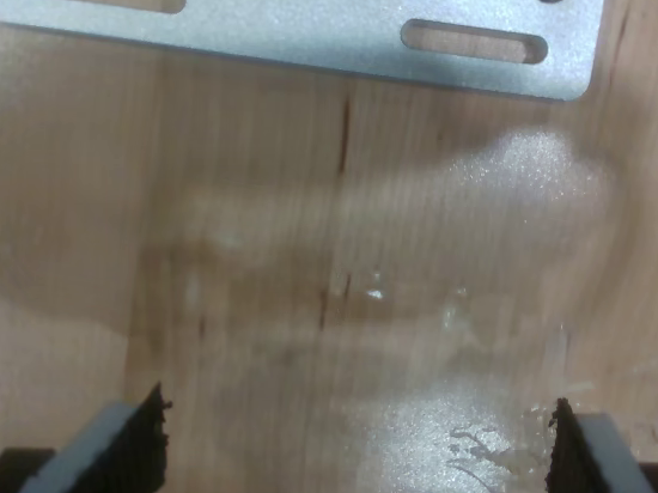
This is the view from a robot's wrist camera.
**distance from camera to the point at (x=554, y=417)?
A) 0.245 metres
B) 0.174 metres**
B)

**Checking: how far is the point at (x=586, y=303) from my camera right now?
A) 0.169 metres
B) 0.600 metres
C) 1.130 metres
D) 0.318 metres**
A)

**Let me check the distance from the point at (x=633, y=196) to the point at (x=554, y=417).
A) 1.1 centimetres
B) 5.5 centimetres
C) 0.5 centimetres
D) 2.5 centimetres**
B)

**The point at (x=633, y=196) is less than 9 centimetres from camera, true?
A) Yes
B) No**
B)

